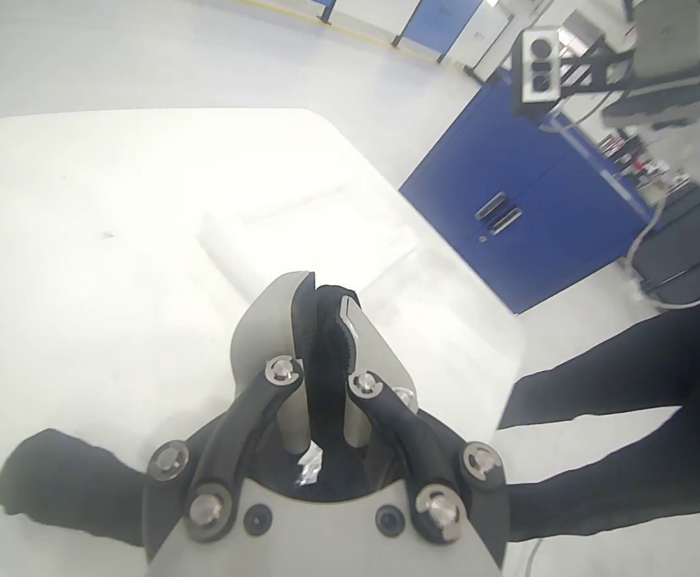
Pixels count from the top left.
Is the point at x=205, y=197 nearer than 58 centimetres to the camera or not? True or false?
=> true
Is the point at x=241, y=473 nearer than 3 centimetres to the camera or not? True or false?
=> false
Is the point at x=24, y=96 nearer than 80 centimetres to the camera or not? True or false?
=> false
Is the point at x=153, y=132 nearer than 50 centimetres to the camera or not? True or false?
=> true
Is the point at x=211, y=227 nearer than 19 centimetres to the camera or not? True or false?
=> false
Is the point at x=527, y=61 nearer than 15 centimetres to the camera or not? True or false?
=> false
